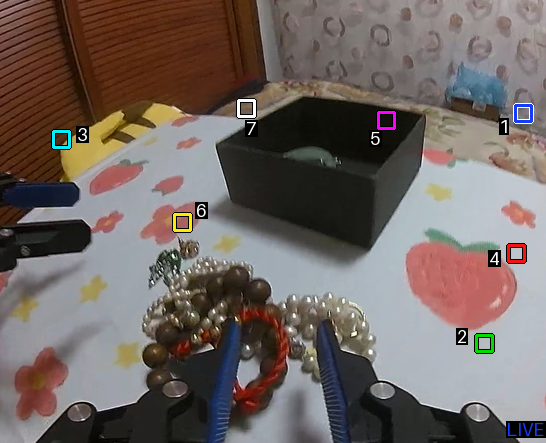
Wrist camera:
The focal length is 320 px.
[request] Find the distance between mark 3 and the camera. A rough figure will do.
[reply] roughly 784 millimetres
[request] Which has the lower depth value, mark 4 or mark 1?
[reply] mark 4
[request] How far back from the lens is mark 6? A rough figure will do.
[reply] roughly 261 millimetres
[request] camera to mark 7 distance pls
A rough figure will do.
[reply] roughly 1146 millimetres
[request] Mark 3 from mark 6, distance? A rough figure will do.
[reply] roughly 806 millimetres
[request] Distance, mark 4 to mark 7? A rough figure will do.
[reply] roughly 1099 millimetres
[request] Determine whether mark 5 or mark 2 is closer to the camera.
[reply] mark 2
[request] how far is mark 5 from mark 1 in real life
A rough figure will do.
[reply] roughly 1915 millimetres
